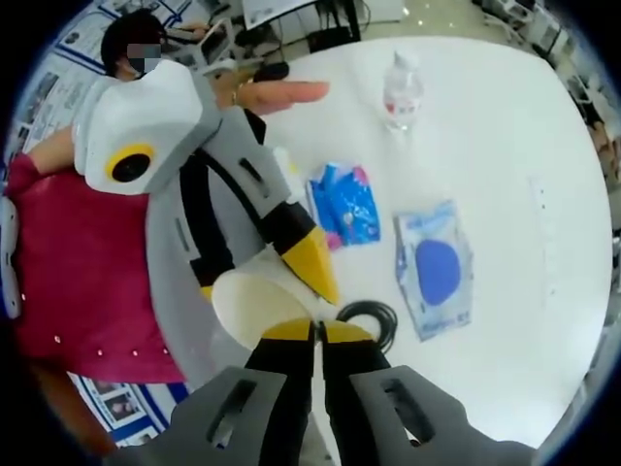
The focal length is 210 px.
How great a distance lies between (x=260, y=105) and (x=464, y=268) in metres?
0.353

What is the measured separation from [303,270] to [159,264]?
0.892 ft

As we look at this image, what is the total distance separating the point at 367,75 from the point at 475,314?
1.731 feet

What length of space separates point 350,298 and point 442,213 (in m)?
0.207

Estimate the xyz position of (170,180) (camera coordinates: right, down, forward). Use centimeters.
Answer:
(-9.9, -3.4, 11.3)

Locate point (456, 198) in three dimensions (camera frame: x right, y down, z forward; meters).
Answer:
(0.245, -0.053, 0.293)

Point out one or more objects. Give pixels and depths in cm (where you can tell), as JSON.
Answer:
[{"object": "clear water bottle", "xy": [403, 92]}, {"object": "blue wipes pack", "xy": [437, 267], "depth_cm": 28.6}, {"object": "cup", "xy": [254, 303], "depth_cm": 10.9}, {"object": "white table", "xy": [524, 146]}, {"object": "coiled black cable", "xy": [367, 318]}]

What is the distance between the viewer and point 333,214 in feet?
1.060

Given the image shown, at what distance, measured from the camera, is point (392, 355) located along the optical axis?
30.2cm

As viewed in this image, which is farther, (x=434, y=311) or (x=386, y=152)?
(x=386, y=152)

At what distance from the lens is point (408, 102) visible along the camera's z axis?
0.744ft

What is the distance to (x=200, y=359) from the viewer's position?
0.950 ft

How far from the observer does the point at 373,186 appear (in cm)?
33.4

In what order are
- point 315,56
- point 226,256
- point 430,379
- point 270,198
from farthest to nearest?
point 315,56 > point 430,379 > point 226,256 > point 270,198

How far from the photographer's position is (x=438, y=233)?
0.949 ft

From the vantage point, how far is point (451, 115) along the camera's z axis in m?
0.297

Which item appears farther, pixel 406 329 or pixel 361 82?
pixel 361 82

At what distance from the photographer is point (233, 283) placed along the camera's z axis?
10.7cm
